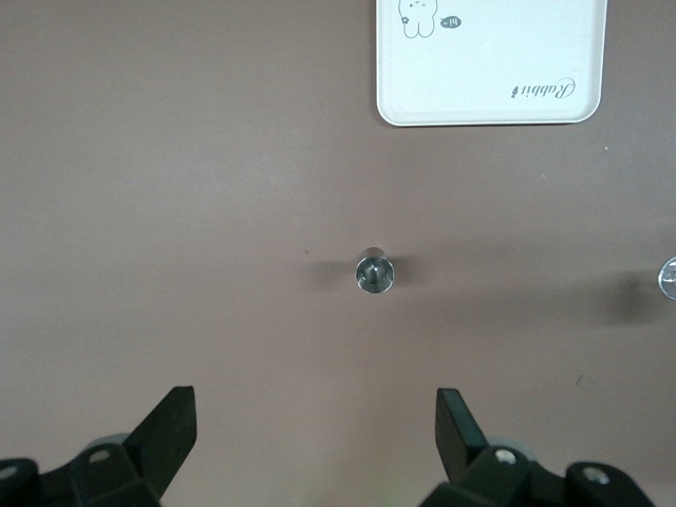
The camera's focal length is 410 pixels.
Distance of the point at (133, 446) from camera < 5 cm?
No.

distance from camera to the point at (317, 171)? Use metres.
0.601 m.

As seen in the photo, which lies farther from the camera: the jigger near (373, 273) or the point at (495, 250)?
The point at (495, 250).

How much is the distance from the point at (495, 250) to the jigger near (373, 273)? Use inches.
8.4 in.

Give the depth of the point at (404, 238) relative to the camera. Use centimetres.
60.8 cm.

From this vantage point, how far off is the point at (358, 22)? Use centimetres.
57.1 cm.

